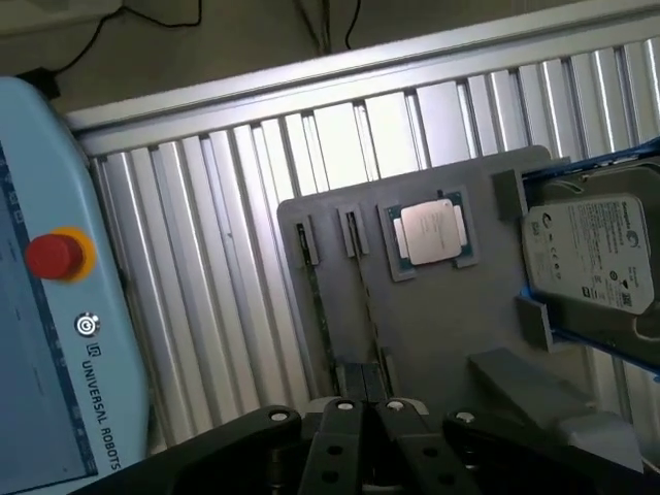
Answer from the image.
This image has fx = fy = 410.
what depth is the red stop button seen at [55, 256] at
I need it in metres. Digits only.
0.251
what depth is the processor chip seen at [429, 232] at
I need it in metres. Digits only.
0.287
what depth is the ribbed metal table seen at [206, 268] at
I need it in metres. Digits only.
0.313
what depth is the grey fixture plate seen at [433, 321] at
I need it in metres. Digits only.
0.304
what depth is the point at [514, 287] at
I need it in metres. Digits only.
0.303
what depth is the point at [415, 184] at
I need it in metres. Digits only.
0.300
